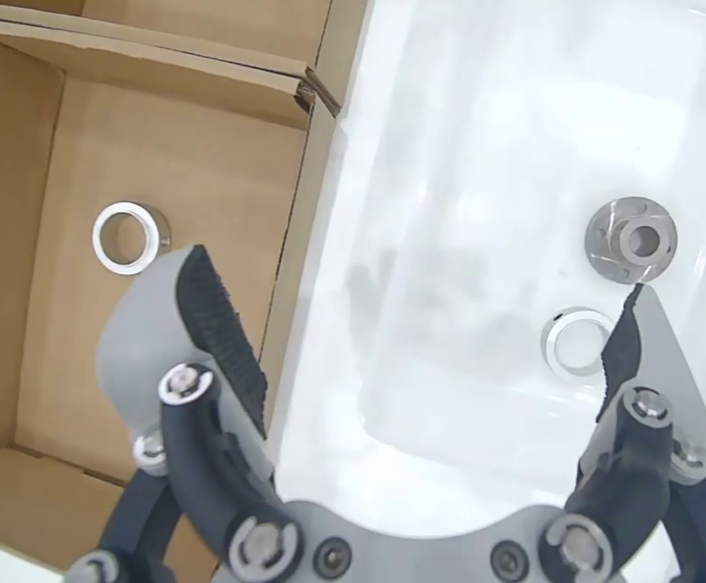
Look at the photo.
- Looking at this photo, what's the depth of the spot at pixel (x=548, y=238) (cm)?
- Somewhere near 25.4 cm.
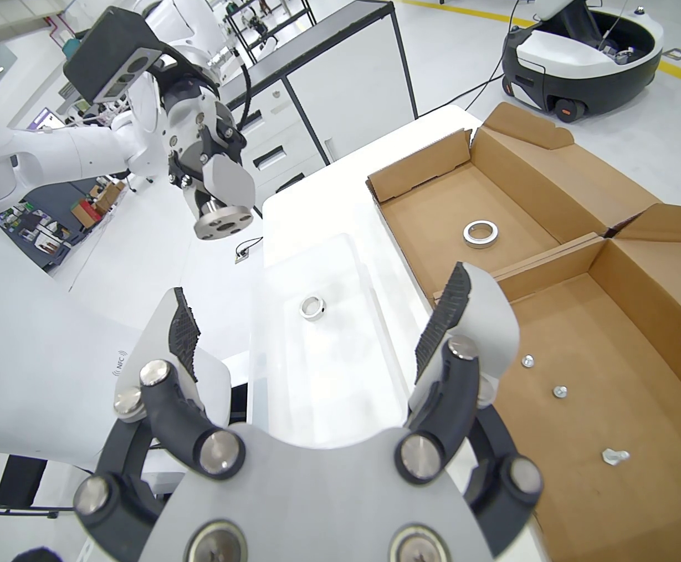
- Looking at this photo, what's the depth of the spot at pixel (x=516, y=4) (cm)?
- Somewhere near 236.3 cm.
